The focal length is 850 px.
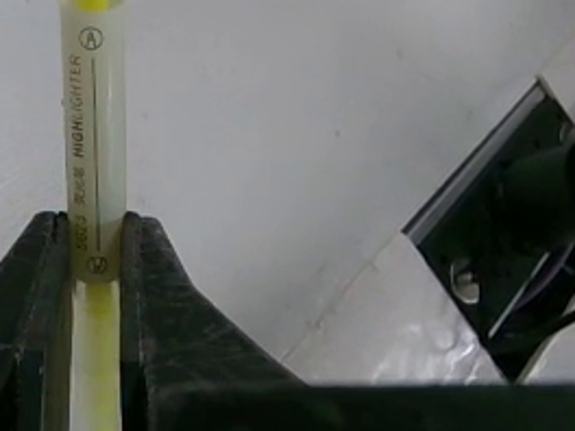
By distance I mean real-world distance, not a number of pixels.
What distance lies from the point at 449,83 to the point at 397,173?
0.093 metres

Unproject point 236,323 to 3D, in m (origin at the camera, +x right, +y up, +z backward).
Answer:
(-0.029, -0.057, -0.466)

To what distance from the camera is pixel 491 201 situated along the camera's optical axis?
23.73 inches

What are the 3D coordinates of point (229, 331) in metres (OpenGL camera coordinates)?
(-0.006, -0.013, -0.094)

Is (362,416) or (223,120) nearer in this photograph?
(362,416)

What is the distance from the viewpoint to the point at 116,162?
132mm

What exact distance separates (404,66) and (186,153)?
193 millimetres

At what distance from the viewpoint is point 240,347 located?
90 mm

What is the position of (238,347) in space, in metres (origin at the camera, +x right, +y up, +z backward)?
(-0.005, -0.013, -0.089)

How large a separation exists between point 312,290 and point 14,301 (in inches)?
16.07

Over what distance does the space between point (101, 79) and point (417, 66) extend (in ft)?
1.625

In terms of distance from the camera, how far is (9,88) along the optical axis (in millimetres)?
409

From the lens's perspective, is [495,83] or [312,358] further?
[495,83]

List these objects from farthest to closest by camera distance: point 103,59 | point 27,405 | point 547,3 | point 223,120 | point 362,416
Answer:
point 547,3, point 223,120, point 103,59, point 27,405, point 362,416

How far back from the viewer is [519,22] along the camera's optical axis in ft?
2.235

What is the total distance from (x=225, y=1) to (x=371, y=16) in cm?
11.9

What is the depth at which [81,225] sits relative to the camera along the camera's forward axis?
0.437 ft

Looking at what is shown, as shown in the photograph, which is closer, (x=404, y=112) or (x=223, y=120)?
(x=223, y=120)

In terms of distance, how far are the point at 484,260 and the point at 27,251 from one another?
49.8 centimetres

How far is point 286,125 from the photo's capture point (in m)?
0.515

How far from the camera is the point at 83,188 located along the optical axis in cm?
13.1

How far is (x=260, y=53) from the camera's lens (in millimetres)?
515

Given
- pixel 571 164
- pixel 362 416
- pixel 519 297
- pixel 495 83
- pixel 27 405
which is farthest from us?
pixel 495 83
